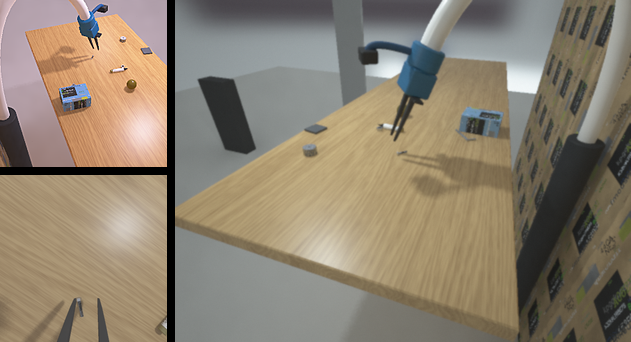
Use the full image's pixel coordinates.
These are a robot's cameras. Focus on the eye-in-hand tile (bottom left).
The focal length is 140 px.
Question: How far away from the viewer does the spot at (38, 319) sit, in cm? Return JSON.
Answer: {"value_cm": 21.4}

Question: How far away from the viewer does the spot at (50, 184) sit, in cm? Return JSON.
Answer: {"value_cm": 21.2}

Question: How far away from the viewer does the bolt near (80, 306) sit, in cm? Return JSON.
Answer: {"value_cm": 21.0}

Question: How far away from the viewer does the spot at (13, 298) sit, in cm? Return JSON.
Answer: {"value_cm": 21.2}

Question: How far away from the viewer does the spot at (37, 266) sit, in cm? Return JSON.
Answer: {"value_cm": 21.3}

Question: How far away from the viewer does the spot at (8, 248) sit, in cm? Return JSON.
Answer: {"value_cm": 21.1}

